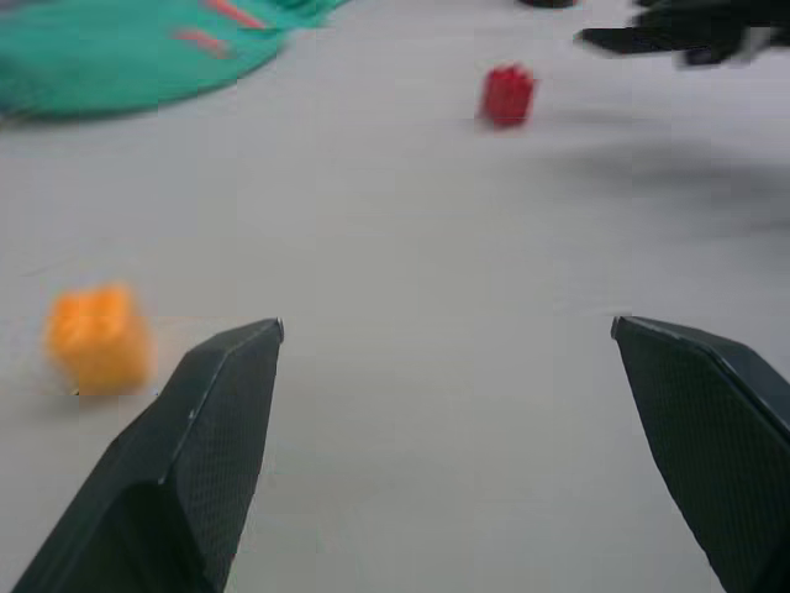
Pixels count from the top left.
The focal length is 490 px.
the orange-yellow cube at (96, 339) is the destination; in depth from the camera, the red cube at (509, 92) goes closer
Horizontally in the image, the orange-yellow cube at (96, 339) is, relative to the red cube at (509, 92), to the left.
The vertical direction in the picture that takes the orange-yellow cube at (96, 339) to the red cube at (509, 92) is up.
